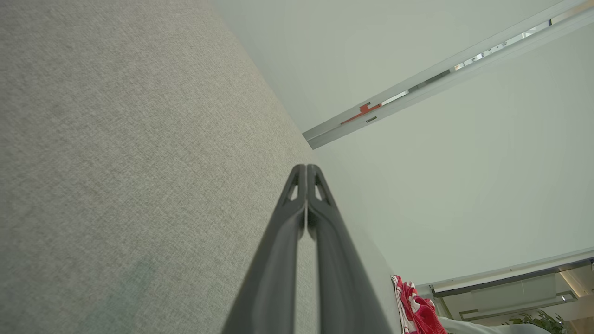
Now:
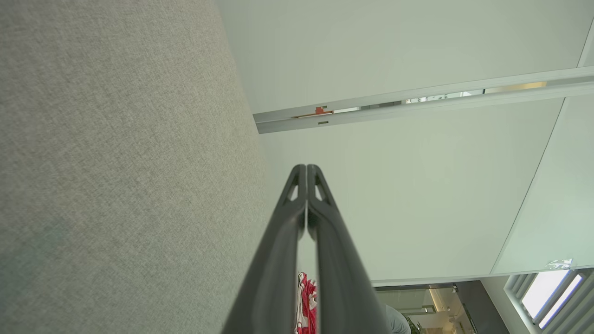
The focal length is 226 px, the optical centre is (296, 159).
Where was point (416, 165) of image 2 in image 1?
[494, 131]
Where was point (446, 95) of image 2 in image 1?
[505, 43]
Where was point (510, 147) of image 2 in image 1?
out of view
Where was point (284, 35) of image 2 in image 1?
[310, 52]
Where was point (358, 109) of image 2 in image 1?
[406, 93]
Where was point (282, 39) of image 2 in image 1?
[309, 56]
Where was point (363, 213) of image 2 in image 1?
[447, 201]
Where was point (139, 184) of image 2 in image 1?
[224, 215]
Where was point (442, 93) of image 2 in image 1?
[500, 42]
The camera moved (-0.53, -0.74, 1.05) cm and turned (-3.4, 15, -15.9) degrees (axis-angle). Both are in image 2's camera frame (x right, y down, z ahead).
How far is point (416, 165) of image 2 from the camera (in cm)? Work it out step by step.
In image 1: (494, 131)
Lens distortion: small
Corrected for the turn = (494, 131) rotated by (3.4, -15, 15.9) degrees = (410, 162)
Shift in x = 410 − 416 = -6 px, too small to triangulate
Depth ≈ 79.5 cm
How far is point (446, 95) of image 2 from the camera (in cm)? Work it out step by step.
In image 1: (505, 43)
Lens distortion: too large to triangulate
Depth ≈ 66.5 cm
